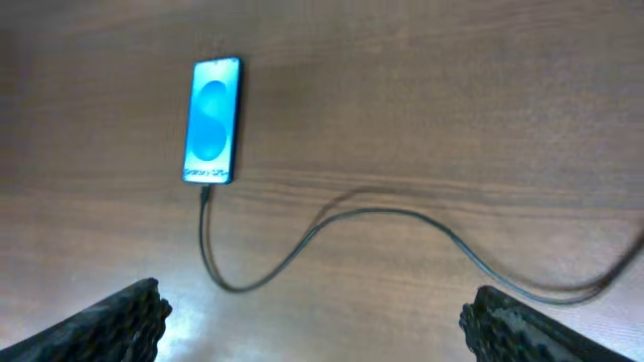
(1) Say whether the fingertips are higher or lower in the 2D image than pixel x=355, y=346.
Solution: Higher
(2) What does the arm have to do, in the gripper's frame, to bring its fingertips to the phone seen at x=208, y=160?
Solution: 139 mm left, 75 mm down, 306 mm forward
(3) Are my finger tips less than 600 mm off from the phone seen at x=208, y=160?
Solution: Yes
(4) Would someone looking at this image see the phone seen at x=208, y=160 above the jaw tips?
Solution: Yes
